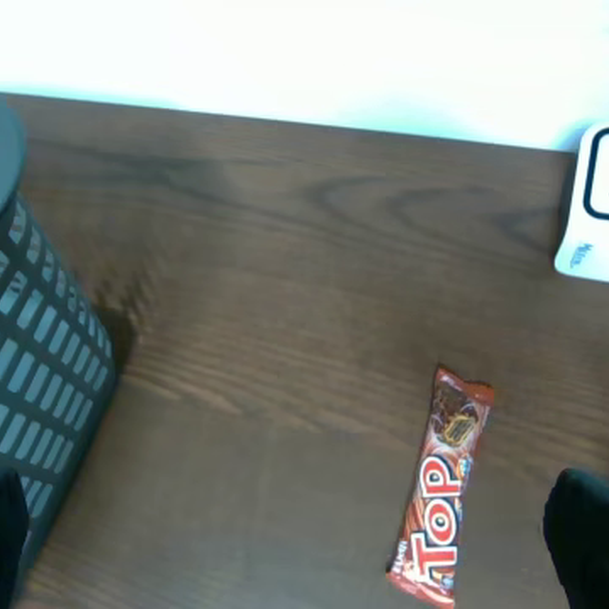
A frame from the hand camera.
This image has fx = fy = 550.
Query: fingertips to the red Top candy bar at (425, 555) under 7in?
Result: no
